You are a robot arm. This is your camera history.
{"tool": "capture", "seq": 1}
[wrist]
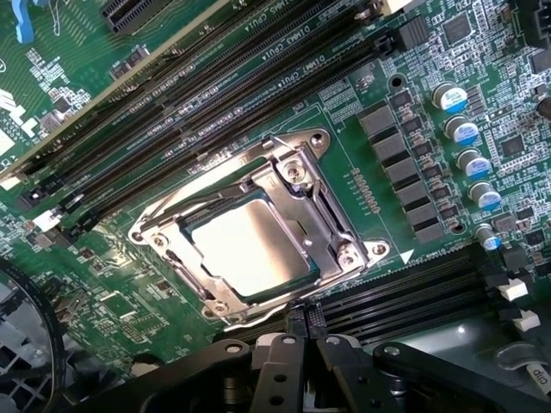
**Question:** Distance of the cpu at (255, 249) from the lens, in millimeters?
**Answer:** 145 mm

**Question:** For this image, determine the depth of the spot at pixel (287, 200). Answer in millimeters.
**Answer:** 131 mm

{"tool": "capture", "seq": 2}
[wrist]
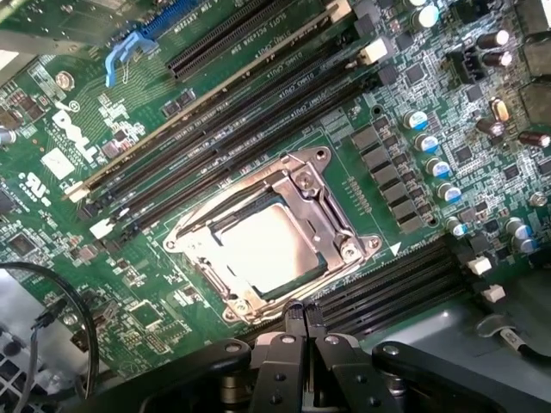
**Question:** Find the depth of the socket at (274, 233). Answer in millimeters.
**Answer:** 173 mm

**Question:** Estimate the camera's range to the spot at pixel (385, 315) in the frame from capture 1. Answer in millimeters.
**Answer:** 162 mm

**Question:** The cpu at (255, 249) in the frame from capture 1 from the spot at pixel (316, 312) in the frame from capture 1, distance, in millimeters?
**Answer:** 36 mm

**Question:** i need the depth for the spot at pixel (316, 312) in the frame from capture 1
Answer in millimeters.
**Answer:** 139 mm

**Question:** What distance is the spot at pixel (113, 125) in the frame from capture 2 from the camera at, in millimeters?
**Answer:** 162 mm

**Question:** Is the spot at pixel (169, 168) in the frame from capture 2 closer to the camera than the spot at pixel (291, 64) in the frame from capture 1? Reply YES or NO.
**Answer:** NO

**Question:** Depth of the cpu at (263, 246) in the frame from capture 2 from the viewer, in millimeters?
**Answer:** 176 mm

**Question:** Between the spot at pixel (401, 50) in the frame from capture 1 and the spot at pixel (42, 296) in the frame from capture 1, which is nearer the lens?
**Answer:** The spot at pixel (401, 50) in the frame from capture 1

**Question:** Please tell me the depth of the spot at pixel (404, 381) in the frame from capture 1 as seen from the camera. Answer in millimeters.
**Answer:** 92 mm

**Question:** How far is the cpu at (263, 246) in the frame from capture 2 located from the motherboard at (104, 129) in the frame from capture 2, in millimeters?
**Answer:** 97 mm

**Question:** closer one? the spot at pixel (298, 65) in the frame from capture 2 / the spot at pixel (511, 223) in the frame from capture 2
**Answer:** The spot at pixel (298, 65) in the frame from capture 2

